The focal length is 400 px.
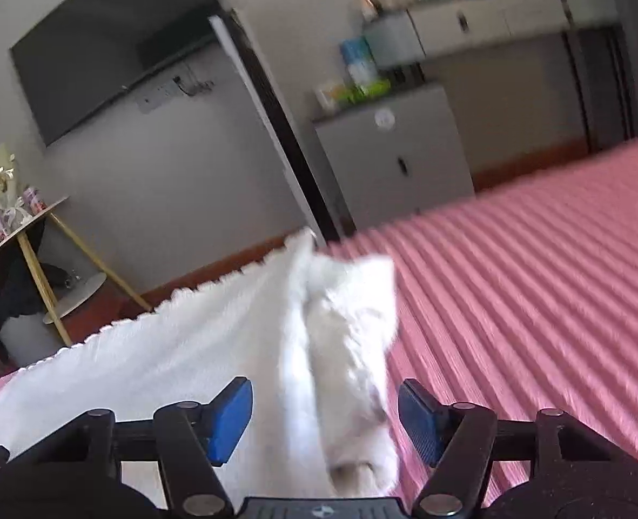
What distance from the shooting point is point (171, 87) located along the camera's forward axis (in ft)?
4.882

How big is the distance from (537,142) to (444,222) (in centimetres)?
153.3

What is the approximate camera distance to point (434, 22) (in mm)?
973

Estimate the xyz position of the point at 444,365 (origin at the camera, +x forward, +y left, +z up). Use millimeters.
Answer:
(183, -60, -50)

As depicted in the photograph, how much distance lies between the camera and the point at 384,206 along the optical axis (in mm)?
1220

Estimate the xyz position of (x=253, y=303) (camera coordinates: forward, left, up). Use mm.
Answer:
(285, 47, -31)

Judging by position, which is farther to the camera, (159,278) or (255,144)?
(159,278)

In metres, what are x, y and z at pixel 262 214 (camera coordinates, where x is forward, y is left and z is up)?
(1.739, 0.246, 0.198)

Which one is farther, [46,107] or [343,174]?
[46,107]

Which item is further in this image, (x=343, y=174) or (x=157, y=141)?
(x=157, y=141)

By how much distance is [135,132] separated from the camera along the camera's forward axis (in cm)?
156.1

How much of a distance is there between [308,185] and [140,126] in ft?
2.684

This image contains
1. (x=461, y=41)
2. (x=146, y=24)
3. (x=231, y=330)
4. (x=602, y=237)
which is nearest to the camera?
(x=602, y=237)

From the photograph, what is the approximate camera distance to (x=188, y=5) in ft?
4.113

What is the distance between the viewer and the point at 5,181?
133.5 centimetres

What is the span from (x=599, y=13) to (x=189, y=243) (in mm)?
1906

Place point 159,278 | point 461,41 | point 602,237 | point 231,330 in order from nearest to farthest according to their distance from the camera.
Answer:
point 602,237 < point 231,330 < point 461,41 < point 159,278

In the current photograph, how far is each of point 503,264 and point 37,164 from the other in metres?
2.065

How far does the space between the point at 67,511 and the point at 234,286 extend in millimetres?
284

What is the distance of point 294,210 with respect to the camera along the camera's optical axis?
1.731m

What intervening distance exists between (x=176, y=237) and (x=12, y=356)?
1.095 metres

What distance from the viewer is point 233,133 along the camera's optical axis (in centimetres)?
157.8

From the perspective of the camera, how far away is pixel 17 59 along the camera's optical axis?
4.195 feet
